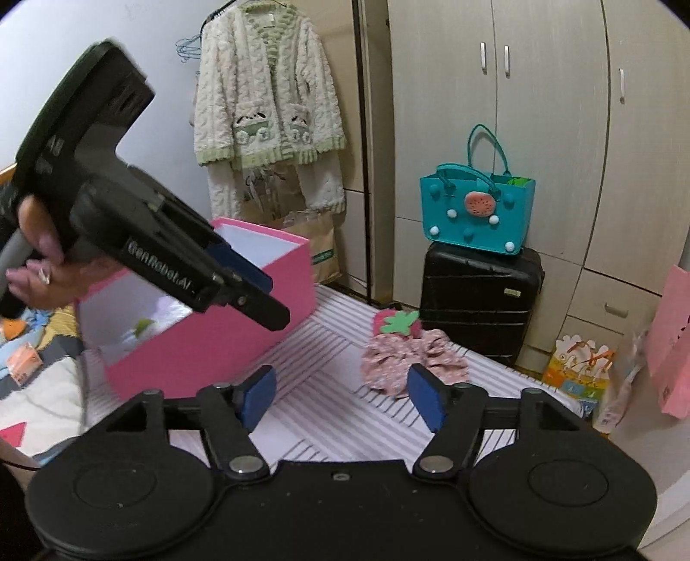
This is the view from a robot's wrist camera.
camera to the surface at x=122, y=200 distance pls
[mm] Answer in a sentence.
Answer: I'd say 121 millimeters.
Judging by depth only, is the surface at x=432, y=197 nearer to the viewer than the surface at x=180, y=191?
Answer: Yes.
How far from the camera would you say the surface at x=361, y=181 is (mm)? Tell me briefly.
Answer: 1313 millimeters from the camera.
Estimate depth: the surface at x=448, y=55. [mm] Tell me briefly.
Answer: About 736 millimeters from the camera.
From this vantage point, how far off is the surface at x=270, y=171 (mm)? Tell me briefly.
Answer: Around 1524 millimeters.
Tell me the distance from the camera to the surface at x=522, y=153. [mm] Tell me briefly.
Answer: Estimated at 774 millimeters.
